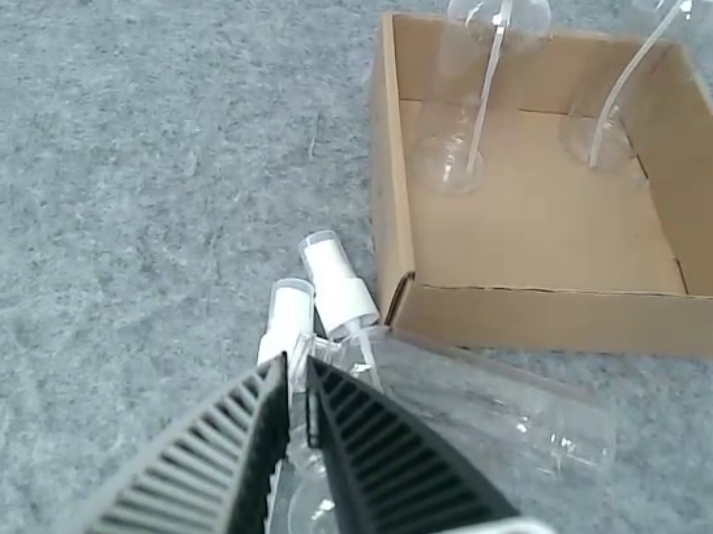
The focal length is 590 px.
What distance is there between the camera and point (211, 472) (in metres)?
0.094

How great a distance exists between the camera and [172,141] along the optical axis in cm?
36.1

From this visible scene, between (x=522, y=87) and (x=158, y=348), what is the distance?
280 millimetres

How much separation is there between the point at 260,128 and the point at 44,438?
0.216 meters

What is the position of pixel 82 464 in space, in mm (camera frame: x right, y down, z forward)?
(-119, 86, 254)

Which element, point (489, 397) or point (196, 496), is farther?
point (489, 397)

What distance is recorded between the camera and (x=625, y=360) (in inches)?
11.51

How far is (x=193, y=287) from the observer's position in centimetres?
30.4

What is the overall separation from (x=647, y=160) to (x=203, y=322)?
0.964 ft

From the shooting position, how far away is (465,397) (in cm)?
27.8

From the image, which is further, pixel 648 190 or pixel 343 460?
pixel 648 190

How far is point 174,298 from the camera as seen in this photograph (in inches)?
11.82

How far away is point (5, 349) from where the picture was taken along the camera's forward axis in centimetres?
27.8

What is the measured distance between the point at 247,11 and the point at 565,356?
13.23 inches

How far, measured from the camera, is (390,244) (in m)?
0.282

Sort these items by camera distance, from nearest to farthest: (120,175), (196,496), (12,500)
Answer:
(196,496) < (12,500) < (120,175)

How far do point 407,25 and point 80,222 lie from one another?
22.0 centimetres

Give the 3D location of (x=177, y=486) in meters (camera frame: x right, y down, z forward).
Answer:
(-0.028, 0.034, 0.091)

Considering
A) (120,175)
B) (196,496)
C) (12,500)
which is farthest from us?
(120,175)

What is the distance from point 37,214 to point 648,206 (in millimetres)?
360

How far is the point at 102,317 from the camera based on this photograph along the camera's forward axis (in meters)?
0.291

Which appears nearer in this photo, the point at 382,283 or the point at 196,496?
the point at 196,496

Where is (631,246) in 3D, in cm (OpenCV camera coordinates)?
(16.5, -1.2, 35.3)
